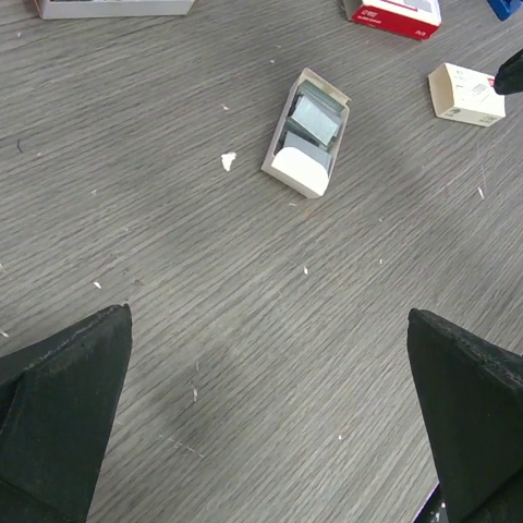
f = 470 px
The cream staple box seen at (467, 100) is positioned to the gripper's right.
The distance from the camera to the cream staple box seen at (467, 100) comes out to 302 millimetres.
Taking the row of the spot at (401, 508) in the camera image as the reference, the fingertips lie above it.
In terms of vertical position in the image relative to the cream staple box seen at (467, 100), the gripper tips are further down.
